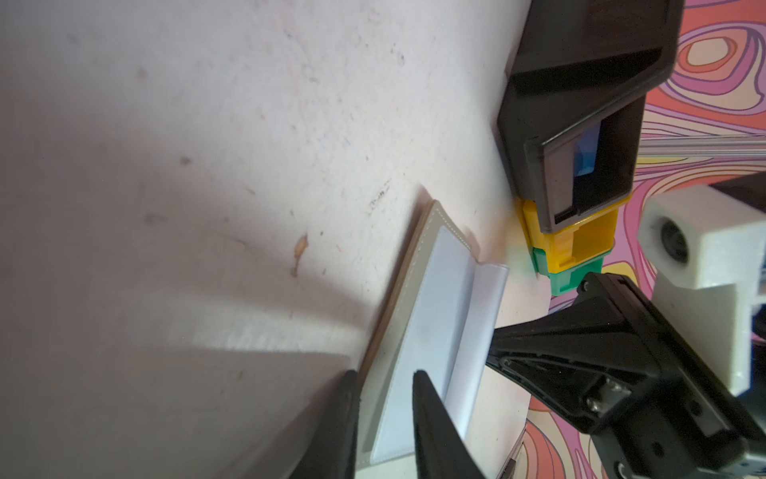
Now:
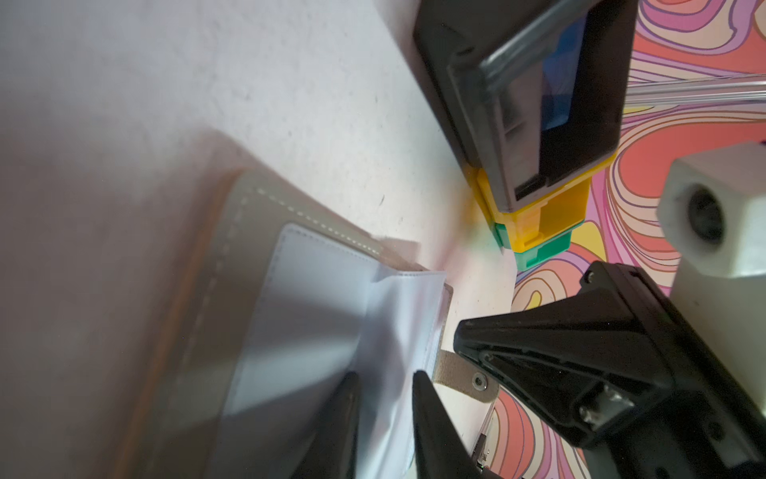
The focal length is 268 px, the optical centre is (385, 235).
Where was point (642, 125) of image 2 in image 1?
[677, 174]
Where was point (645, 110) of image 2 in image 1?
[679, 161]
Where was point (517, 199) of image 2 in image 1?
[556, 222]
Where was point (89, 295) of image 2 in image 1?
[408, 225]
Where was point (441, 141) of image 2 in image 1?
[504, 180]
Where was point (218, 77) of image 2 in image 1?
[443, 152]
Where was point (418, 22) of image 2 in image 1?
[502, 115]
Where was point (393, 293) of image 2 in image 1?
[476, 269]
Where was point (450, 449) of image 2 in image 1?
on the gripper
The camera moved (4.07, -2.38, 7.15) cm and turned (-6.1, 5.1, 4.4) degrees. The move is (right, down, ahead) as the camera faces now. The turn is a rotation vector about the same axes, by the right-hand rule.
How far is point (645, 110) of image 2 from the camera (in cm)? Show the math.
Match in image 1: (679, 161)
Lens distortion: small, but non-square pixels can throw off triangulation
Depth ≈ 64.8 cm
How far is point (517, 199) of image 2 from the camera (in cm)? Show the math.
Match in image 1: (556, 222)
Lens distortion: small
With the camera's turn undone = (556, 222) rotated by (6.1, -5.1, -4.4) degrees = (524, 183)
Shift in y = 183 − 199 = -16 px
Pixels from centre = 183 − 235 = -52 px
Depth = (focal length × move down − pixels from centre × move ahead) ÷ shift = (268 × (-2.38) − (-52) × 7.15) ÷ (-16) = (-637.84 − (-371.8)) ÷ (-16) = -266.04 ÷ (-16) = 16.6 cm
